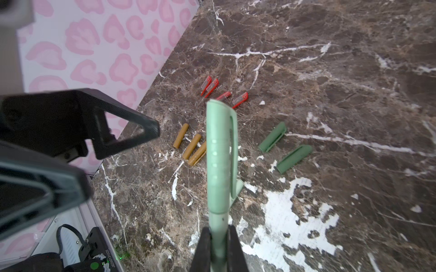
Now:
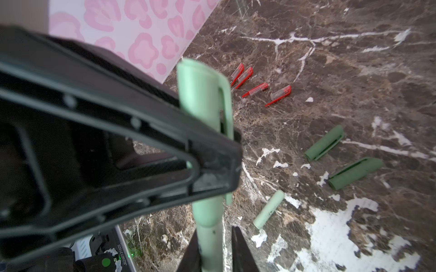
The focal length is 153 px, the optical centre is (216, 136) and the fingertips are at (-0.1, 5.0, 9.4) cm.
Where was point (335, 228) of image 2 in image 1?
[282, 204]
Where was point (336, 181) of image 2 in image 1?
[281, 167]
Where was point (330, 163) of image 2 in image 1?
[278, 153]
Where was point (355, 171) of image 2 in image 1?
[293, 157]
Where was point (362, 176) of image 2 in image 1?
[299, 160]
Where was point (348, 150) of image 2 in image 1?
[290, 141]
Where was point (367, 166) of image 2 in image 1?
[302, 152]
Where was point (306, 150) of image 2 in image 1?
[259, 144]
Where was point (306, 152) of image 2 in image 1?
[259, 146]
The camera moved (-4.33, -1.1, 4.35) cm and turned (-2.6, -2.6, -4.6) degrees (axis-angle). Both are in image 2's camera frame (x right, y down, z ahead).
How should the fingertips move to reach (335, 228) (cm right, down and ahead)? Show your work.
In image 1: (282, 204)
Lens distortion: small
With the camera's turn undone = (282, 204) rotated by (2.6, 2.6, 4.6) degrees = (284, 202)
Shift in x = 284 - 335 = -51 px
Pixels from centre = 284 - 216 = 68 px
Depth = (focal length * move right - pixels from centre * move ahead) / shift = (153 * (-4.33) - 68 * 4.35) / (-51) = (-662.49 - 295.8) / (-51) = -958.29 / (-51) = 18.8 cm
Right of the camera: about 14.6 cm
Down from the camera: about 10.6 cm
Offset = (right, down, depth) - fingertips = (14.6, 10.6, 18.8) - (-0.1, 5.0, 9.4) = (14.7, 5.6, 9.4) cm
Would closing now pinch that exact spot? no
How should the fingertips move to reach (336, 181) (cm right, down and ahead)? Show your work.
In image 1: (281, 167)
Lens distortion: small
With the camera's turn undone = (281, 167) rotated by (2.6, 2.6, 4.6) degrees = (286, 166)
Shift in x = 286 - 336 = -50 px
Pixels from centre = 286 - 216 = 70 px
Depth = (focal length * move right - pixels from centre * move ahead) / shift = (153 * (-4.33) - 70 * 4.35) / (-50) = (-662.49 - 304.5) / (-50) = -966.99 / (-50) = 19.3 cm
Right of the camera: about 15.2 cm
Down from the camera: about 5.4 cm
Offset = (right, down, depth) - fingertips = (15.2, 5.4, 19.3) - (-0.1, 5.0, 9.4) = (15.3, 0.4, 9.9) cm
Would closing now pinch that exact spot? no
